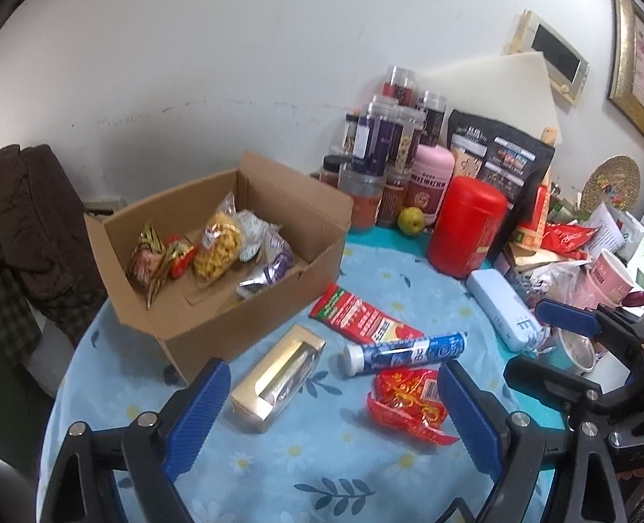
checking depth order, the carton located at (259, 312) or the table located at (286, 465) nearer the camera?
table
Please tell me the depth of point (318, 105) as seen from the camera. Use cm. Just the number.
54.9
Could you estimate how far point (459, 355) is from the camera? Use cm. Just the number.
29.7
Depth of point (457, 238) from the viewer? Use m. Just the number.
0.391
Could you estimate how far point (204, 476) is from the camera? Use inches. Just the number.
6.6
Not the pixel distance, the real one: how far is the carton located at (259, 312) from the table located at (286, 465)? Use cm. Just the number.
14.5
